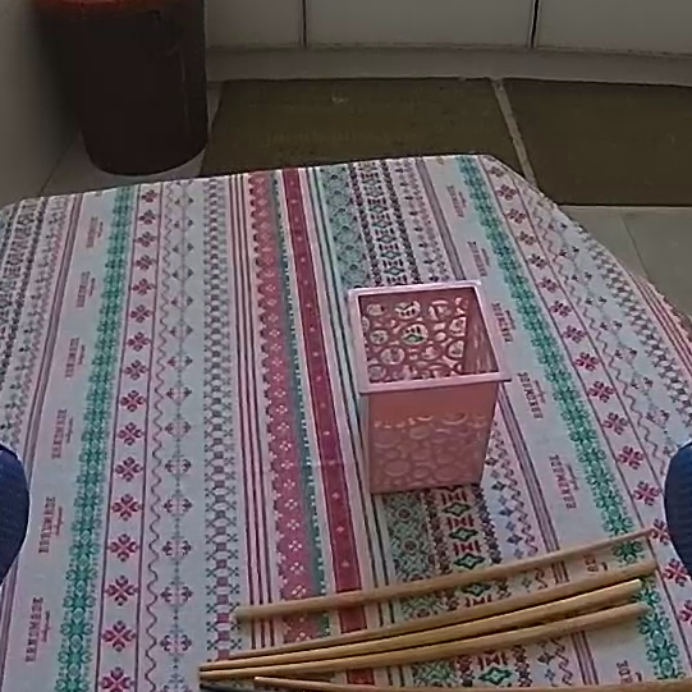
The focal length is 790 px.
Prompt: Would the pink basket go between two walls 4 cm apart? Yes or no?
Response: no

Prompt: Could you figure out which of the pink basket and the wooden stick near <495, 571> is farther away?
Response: the pink basket

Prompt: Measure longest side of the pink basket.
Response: ~11.8 cm

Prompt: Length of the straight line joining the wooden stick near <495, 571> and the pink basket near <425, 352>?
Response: ~13.5 cm

